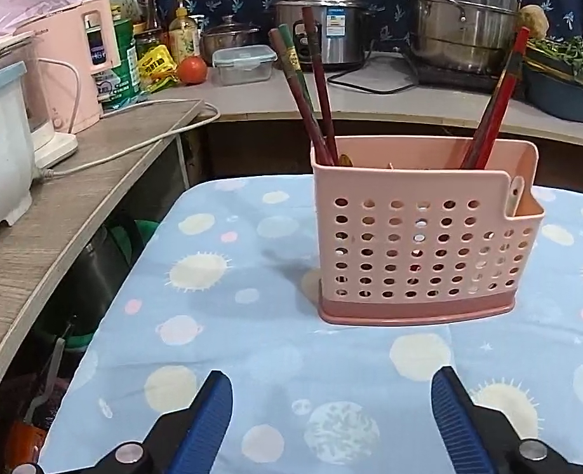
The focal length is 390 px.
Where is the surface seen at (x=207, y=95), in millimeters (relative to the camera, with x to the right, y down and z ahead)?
(-192, -318, 826)

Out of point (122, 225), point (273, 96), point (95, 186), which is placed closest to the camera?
point (95, 186)

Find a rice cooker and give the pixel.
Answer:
(322, 21)

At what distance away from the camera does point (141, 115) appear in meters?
0.668

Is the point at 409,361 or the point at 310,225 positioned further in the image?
the point at 310,225

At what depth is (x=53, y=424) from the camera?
0.849ft

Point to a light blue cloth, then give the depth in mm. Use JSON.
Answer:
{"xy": [341, 469], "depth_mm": 225}

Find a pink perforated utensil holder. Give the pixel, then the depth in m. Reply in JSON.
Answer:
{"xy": [427, 234], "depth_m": 0.271}

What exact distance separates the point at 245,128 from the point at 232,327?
60.2 centimetres

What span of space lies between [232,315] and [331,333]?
0.303 ft

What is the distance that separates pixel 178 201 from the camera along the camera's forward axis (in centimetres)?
53.7

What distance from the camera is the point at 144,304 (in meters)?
0.369

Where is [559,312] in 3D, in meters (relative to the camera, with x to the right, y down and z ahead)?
(0.257, 0.069, 0.307)

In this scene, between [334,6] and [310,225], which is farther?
[334,6]

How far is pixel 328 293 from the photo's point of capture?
321 millimetres

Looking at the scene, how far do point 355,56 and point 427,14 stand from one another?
23.0cm

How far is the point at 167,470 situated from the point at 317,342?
25.6cm

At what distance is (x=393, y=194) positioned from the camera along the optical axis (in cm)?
25.5

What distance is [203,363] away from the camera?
307 millimetres

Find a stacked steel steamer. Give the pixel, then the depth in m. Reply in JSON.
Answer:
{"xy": [465, 15], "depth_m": 0.713}

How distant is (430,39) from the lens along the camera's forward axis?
809 millimetres
